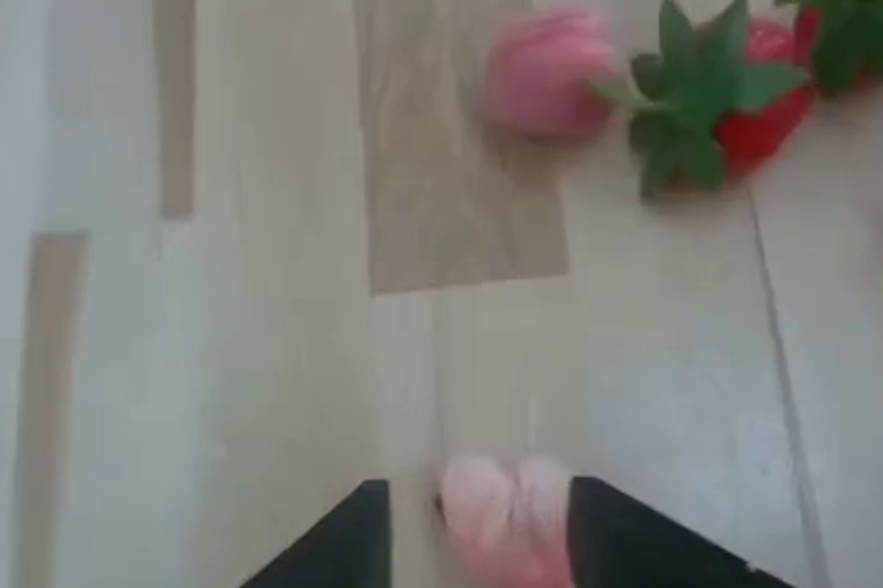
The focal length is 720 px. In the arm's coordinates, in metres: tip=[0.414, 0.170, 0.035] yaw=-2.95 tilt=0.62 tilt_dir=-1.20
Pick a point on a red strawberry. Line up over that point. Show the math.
Red strawberry: pixel (739, 107)
Spot straight below the gripper: (487, 516)
Error right in the image ~ 0.051 m
Error up in the image ~ 0.080 m
Image right, in the arm's axes = (cos(yaw), sin(yaw)) = (cos(-2.95), sin(-2.95)) = (-0.982, -0.190)
Image up, in the arm's axes = (-sin(yaw), cos(yaw)) = (0.190, -0.982)
Move = error right * image right + error up * image up = 0.051 * (-0.982, -0.190) + 0.080 * (0.190, -0.982) = (-0.035, -0.088) m
Goal = tip + move = (0.414, 0.170) + (-0.035, -0.088) = (0.379, 0.082) m
Distance to move = sqrt((-0.035)**2 + (-0.088)**2) = 0.095 m
Lined up already (within 0.02 m)? 0.095 >= 0.02, so no
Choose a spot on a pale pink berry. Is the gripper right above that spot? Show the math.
Pale pink berry: pixel (509, 524)
Spot straight below the gripper: (487, 516)
Error right in the image ~ 0.004 m
Error up in the image ~ -0.002 m
Image right, in the arm's axes = (cos(yaw), sin(yaw)) = (cos(-2.95), sin(-2.95)) = (-0.982, -0.190)
Image up, in the arm's axes = (-sin(yaw), cos(yaw)) = (0.190, -0.982)
Move = error right * image right + error up * image up = 0.004 * (-0.982, -0.190) + (-0.002) * (0.190, -0.982) = (-0.004, 0.001) m
Goal = tip + move = (0.414, 0.170) + (-0.004, 0.001) = (0.410, 0.171) m
Distance to move = sqrt((-0.004)**2 + 0.001**2) = 0.004 m
Lined up (within 0.02 m)? 0.004 < 0.02, so yes
